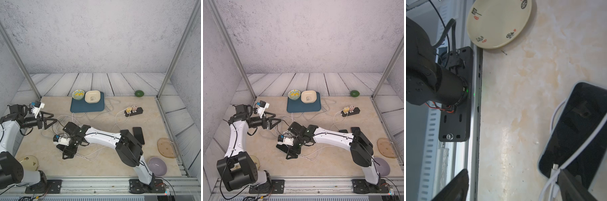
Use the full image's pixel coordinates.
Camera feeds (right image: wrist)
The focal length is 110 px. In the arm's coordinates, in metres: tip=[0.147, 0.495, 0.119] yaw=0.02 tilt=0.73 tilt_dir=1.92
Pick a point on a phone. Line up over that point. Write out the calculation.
Phone: at (576, 135)
Going straight down, the gripper lands at: (532, 151)
Gap right in the image ≈ 0.069 m
Gap up in the image ≈ 0.025 m
Image right, in the arm's axes = (cos(yaw), sin(yaw)) = (cos(0.02), sin(0.02)) = (1.000, 0.020)
Image up, in the arm's axes = (-sin(yaw), cos(yaw)) = (-0.020, 1.000)
Move = gap right · image right + gap up · image up = 0.069 · (1.000, 0.020) + 0.025 · (-0.020, 1.000) = (0.069, 0.026) m
Goal = tip + move = (0.147, 0.495) + (0.069, 0.026) = (0.216, 0.521) m
Distance to move = √(0.069² + 0.026²) = 0.074 m
Lined up already (within 0.02 m)? 0.074 ≥ 0.02, so no
